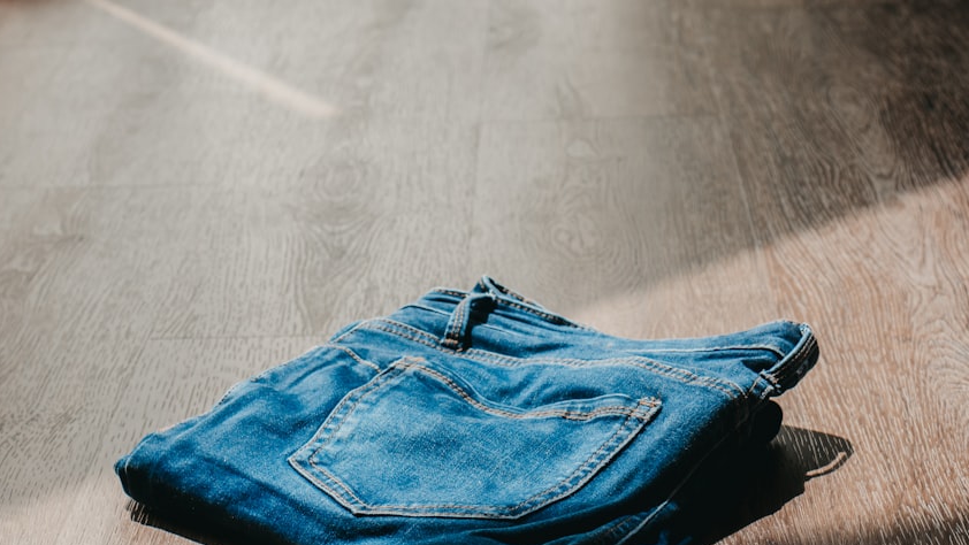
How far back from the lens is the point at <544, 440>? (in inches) 29.5
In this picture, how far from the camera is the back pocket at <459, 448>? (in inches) 29.8
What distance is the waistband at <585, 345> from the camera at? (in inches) 31.7
